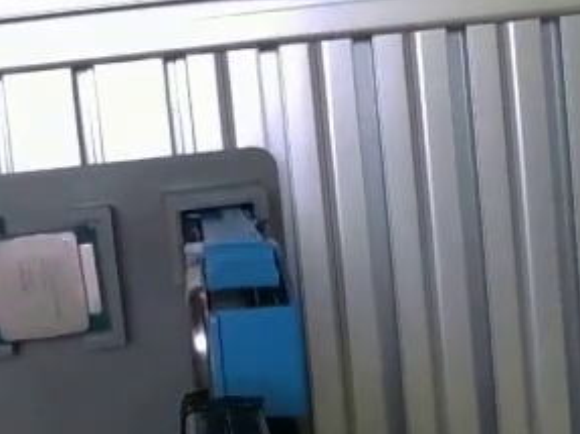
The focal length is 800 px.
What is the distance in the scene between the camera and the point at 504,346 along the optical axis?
365 mm

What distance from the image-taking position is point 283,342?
0.622 feet

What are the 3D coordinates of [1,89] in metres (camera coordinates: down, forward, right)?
(-0.055, 0.329, -0.124)

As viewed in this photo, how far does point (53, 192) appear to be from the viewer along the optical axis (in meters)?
0.33

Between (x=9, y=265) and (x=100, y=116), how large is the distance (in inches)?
2.92

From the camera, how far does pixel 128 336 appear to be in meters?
0.33

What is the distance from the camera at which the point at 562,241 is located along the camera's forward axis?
1.214 ft

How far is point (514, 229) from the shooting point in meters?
0.36

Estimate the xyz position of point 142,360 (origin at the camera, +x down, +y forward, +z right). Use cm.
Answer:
(6.1, 33.6, -6.3)

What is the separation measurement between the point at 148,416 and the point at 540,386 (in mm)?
170

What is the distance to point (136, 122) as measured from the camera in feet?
1.10

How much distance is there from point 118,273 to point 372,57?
5.59 inches

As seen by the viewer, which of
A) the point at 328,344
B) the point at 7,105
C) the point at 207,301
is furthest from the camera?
the point at 328,344

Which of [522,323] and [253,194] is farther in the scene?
[522,323]

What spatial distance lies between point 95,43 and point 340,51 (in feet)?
0.34

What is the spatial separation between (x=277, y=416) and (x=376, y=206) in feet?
0.58

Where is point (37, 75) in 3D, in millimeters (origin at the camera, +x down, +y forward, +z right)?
(-60, 329, -108)

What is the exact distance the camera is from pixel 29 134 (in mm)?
329

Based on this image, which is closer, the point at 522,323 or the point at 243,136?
the point at 243,136

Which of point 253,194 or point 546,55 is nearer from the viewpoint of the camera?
point 253,194

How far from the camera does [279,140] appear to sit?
1.136 feet

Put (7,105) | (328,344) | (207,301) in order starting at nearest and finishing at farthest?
1. (207,301)
2. (7,105)
3. (328,344)

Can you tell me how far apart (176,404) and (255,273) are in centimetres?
15.5
